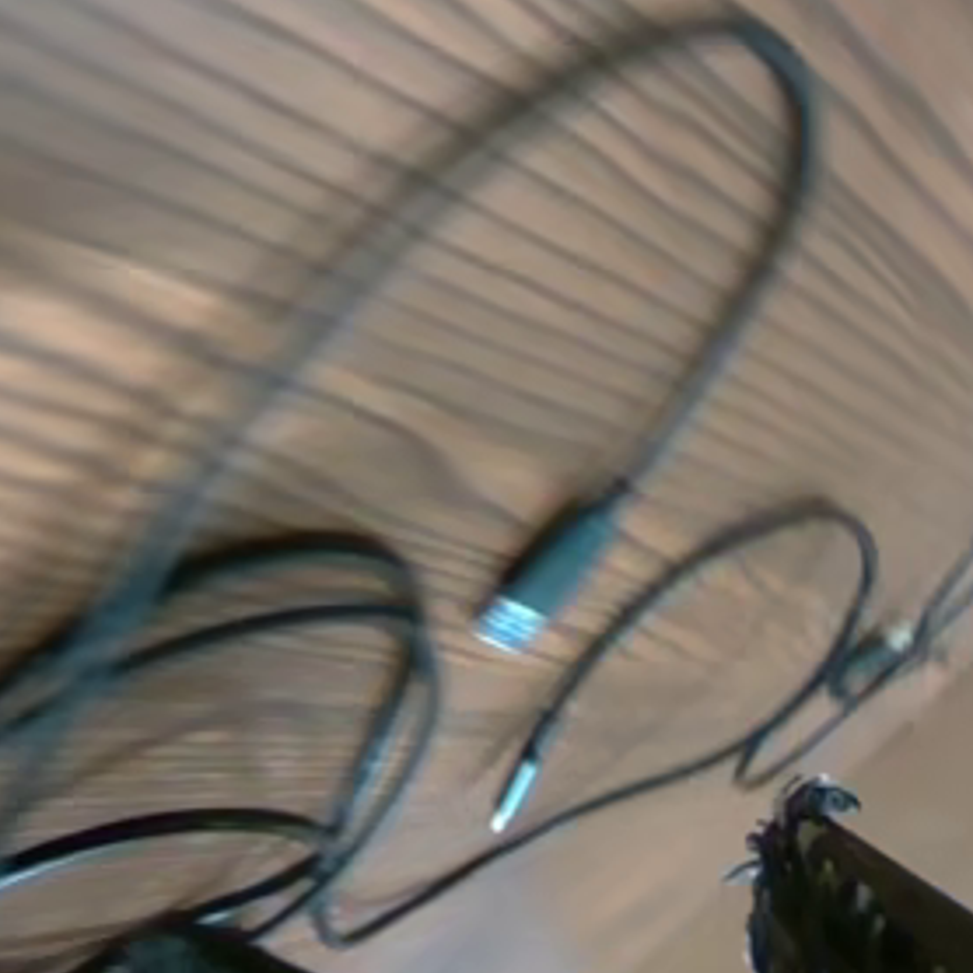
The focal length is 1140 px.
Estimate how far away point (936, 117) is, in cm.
22.9
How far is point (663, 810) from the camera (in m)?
0.57
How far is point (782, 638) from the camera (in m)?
0.47
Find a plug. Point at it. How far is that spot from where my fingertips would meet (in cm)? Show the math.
Where the fingertips would meet: pixel (345, 857), depth ≈ 9.5 cm
Plug: pixel (537, 589), depth ≈ 27.3 cm
Ahead = object depth - fingertip depth = 27.3 - 9.5 = 17.8 cm
Right of the fingertips ≈ 4.4 cm
Down from the fingertips ≈ -0.1 cm
Distance = √(ahead² + right² + down²) = √(17.8² + 4.4² + (-0.1)²) = 18.3 cm
